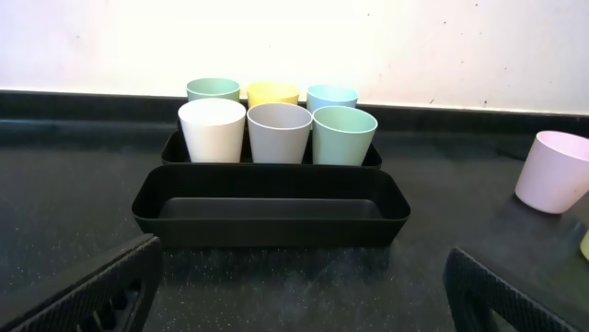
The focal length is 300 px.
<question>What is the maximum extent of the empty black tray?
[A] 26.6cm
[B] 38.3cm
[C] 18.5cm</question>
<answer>A</answer>
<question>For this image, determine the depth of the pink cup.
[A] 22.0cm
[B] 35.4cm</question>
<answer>B</answer>
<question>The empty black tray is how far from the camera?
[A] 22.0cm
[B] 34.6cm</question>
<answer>B</answer>
